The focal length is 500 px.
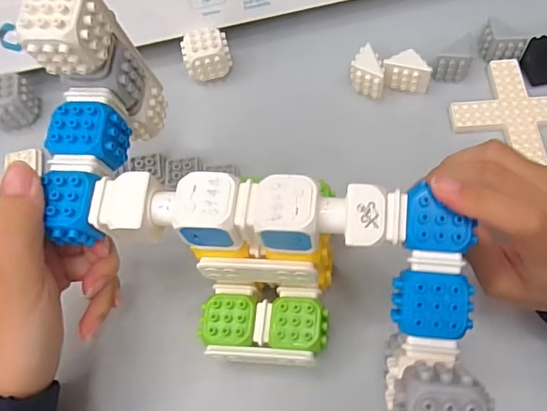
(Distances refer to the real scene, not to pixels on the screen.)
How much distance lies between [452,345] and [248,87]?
0.280m

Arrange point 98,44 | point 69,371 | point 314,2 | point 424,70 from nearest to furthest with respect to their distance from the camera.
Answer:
1. point 98,44
2. point 69,371
3. point 424,70
4. point 314,2

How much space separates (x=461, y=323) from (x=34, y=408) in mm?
217

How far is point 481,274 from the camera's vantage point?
0.881 ft

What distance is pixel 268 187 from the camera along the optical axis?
0.247m

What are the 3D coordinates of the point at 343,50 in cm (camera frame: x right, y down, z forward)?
(6.1, -13.4, 42.6)

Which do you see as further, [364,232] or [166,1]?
[166,1]

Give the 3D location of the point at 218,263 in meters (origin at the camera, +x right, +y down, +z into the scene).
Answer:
(-0.029, 0.032, 0.280)

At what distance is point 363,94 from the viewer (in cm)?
40.4

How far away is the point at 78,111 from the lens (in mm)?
273

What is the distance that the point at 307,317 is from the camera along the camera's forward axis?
0.970 ft

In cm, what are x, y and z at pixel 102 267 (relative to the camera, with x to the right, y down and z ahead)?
(-9.4, 3.5, 29.0)

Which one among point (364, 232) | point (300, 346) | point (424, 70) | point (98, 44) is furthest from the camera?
point (424, 70)

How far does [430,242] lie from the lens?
0.231m

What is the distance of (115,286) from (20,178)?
0.088 metres

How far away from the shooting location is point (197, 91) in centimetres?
42.8

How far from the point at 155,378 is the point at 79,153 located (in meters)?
0.159

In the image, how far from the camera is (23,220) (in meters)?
0.250

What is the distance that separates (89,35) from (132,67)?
4.4 cm

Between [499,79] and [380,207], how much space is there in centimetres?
23.3

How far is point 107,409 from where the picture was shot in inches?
13.03

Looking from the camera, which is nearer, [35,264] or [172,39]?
[35,264]
